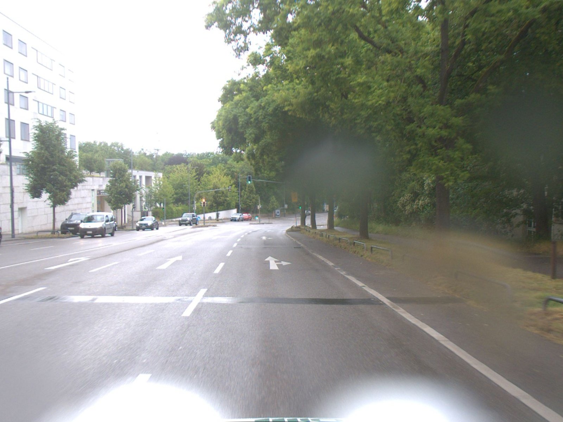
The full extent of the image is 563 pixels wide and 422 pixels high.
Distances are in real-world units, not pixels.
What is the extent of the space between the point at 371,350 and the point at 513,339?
1948 mm

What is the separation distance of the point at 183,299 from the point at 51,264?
971 centimetres

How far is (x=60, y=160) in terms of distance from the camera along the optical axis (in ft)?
137

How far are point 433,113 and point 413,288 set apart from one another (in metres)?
4.46

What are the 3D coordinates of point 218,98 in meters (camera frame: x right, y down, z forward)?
(-2.91, -4.95, 26.21)

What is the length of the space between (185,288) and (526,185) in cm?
1629

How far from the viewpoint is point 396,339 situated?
7.28 m

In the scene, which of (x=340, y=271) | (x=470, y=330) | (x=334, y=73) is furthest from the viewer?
(x=340, y=271)

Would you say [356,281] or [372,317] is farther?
[356,281]

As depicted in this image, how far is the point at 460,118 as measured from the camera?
15.3 metres

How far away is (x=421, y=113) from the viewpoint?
14850mm

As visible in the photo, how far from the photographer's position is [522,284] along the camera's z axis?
11279mm

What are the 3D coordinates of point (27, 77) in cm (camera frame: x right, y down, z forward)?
(-2928, -1463, 6488)

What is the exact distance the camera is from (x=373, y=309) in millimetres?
9705

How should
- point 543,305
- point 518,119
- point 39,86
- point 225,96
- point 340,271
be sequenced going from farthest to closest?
point 39,86 → point 225,96 → point 518,119 → point 340,271 → point 543,305

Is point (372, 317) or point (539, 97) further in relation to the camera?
point (539, 97)

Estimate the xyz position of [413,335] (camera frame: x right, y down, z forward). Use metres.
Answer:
(1.74, 1.57, 7.55)

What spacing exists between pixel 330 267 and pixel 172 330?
1010cm

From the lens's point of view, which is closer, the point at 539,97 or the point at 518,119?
the point at 539,97

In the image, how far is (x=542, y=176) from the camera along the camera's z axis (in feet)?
68.7

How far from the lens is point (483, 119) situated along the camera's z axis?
14.6 metres

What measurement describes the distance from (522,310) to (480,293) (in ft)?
5.34

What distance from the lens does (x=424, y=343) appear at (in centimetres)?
712
